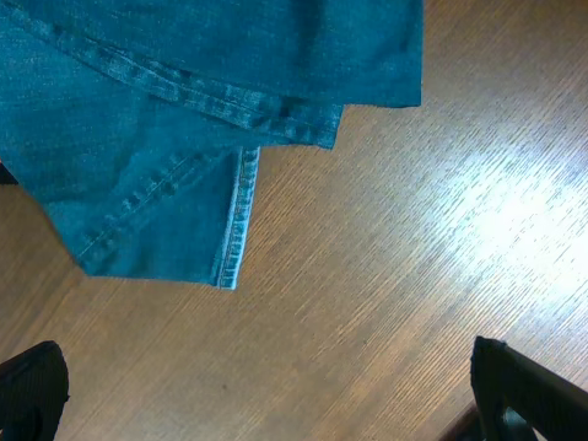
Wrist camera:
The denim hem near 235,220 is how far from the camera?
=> 0.281 metres
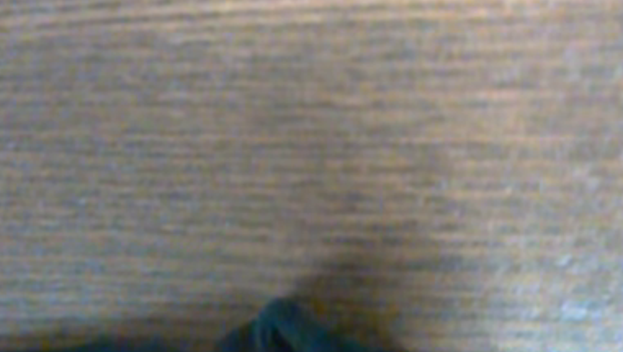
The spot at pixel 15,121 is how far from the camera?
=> 0.113 metres
